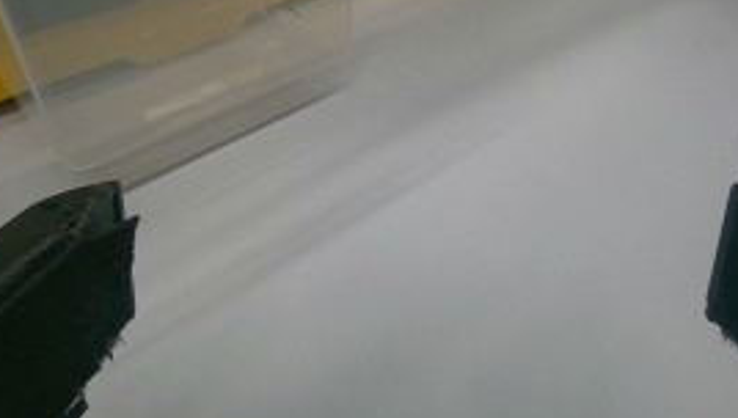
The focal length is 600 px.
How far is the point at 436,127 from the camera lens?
246 mm

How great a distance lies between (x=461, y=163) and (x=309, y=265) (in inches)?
2.93

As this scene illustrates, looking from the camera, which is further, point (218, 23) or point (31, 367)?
point (218, 23)

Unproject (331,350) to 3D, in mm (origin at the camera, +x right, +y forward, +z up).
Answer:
(-11, 174, -40)

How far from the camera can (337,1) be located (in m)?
0.219

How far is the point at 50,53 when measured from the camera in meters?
0.164

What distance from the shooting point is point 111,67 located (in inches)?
7.04

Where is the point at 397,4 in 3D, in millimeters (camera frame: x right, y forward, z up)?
(16, 325, 114)

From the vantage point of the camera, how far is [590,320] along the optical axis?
0.600ft

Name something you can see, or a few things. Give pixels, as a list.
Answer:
- clear drawer (183, 12)

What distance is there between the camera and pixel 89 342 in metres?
0.077

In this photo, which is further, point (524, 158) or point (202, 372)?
point (524, 158)

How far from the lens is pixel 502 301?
0.188 metres

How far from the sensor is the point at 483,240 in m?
0.205

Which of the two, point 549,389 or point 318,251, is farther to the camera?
point 318,251

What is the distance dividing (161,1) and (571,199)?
15.5 centimetres

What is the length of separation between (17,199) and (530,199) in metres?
0.185
